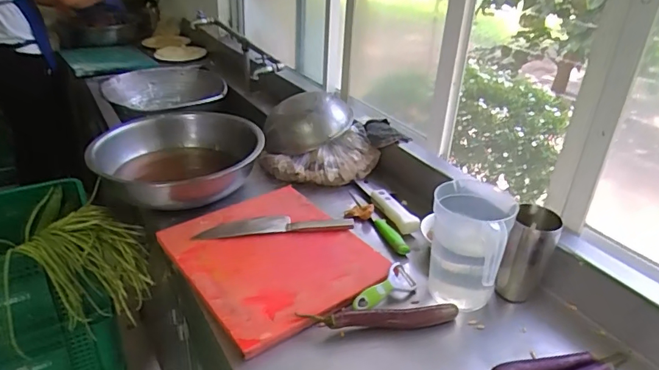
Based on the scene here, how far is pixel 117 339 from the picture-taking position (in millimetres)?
1496

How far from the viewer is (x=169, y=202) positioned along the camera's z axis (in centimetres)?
109.6

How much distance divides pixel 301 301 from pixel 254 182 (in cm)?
53.8

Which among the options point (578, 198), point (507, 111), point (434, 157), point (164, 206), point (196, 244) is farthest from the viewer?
point (507, 111)

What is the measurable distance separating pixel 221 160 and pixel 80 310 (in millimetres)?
534

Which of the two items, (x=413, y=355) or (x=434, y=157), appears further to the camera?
(x=434, y=157)

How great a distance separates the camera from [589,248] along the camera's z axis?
869 millimetres

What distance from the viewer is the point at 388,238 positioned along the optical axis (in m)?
1.046

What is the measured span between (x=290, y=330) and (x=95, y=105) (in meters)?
1.463

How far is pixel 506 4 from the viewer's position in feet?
4.510

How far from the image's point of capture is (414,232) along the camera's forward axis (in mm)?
1064

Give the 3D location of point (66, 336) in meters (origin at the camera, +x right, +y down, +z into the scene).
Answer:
(-0.723, 0.418, 1.315)

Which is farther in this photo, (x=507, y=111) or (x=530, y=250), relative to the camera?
(x=507, y=111)

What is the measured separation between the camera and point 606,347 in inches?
31.53

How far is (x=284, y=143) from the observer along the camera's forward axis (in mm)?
1386

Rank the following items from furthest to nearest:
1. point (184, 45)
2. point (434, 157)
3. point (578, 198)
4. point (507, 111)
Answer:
point (184, 45) > point (507, 111) > point (434, 157) > point (578, 198)

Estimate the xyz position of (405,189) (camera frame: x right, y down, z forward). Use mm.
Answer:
(195, 12, 1228)

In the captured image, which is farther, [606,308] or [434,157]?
[434,157]

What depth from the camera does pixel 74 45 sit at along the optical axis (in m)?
2.342

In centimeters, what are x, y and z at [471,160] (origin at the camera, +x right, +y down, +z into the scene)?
(54.4, -9.5, 183.5)

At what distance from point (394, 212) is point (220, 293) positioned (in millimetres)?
444

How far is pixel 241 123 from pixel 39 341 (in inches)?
31.64

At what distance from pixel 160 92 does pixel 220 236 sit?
51.73 inches
